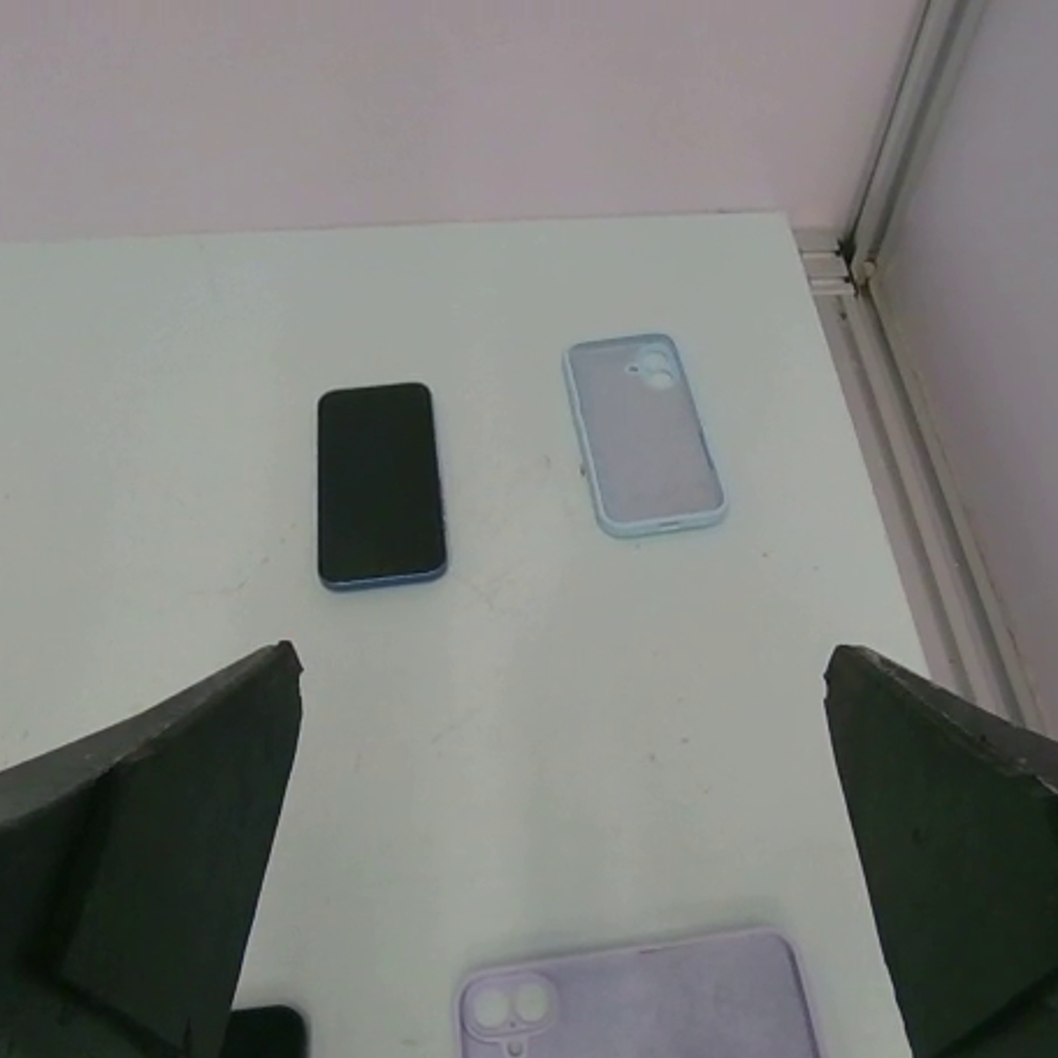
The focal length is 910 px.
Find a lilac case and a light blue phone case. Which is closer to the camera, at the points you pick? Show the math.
Lilac case: pixel (646, 1022), depth: about 37.7 cm
Light blue phone case: pixel (646, 439), depth: about 55.4 cm
Comparison: 37.7 < 55.4
Closer: lilac case
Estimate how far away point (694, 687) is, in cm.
46.6
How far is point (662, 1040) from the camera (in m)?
0.374
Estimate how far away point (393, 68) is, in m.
0.573
